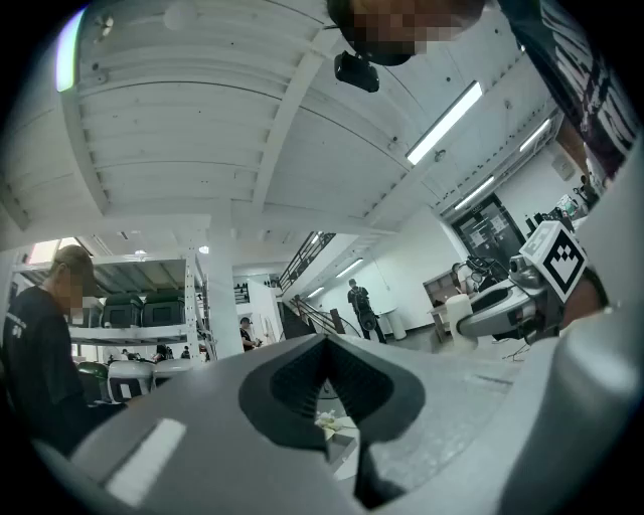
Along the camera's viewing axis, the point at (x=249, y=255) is 6.15 m out.
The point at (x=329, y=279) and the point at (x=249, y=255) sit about 3.71 m from each other.
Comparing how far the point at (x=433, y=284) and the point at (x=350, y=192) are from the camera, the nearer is the point at (x=350, y=192).
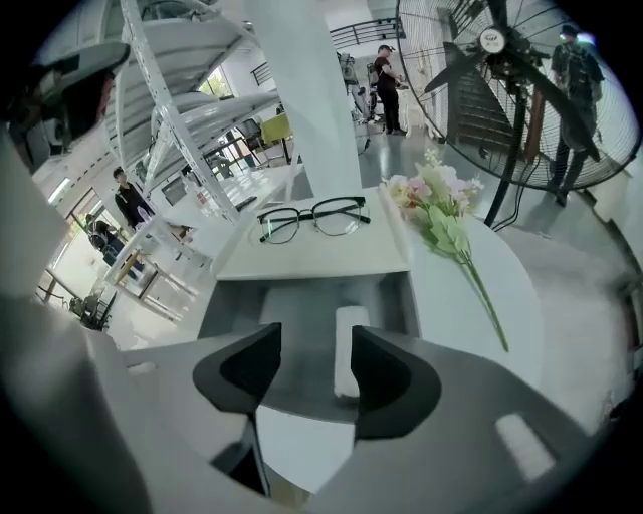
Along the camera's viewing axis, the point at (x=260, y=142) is 2.52 m out.
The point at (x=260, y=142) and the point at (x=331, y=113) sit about 2.91 m from each other.
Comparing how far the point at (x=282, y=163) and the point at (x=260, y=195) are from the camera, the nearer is the point at (x=260, y=195).
